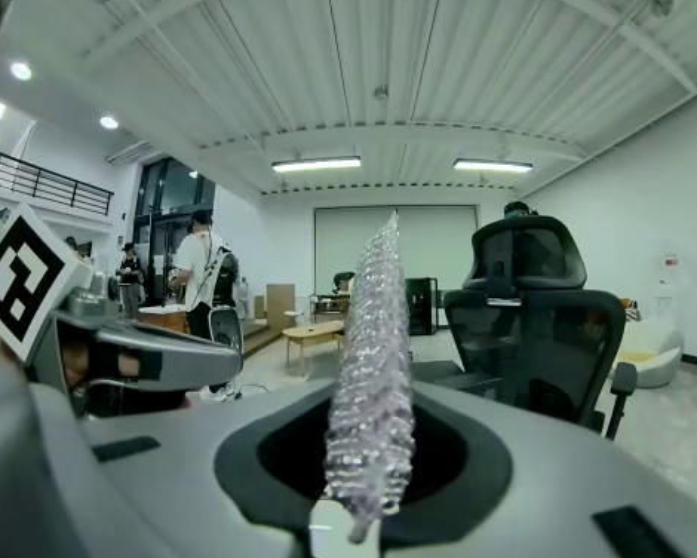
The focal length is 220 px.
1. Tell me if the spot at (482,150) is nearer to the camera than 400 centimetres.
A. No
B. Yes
B
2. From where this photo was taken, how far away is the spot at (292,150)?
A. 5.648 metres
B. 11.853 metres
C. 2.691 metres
C
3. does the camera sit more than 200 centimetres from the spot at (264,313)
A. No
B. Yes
B
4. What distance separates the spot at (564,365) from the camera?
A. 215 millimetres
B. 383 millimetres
B
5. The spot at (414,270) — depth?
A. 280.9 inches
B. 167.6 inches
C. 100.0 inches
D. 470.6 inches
B
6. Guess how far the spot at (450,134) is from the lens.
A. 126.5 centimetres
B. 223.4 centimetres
B
